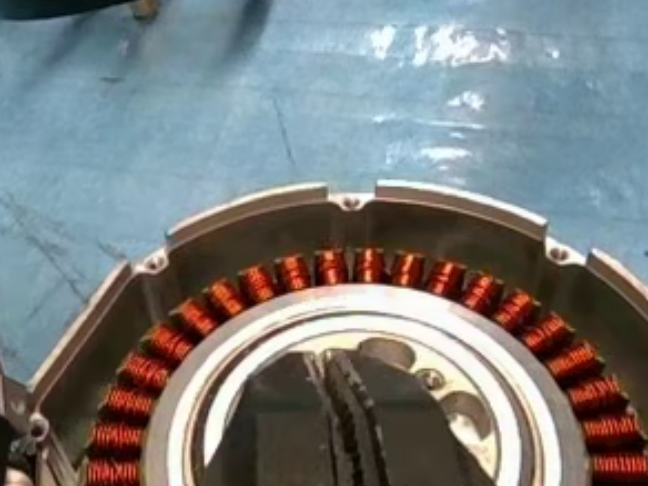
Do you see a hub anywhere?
yes

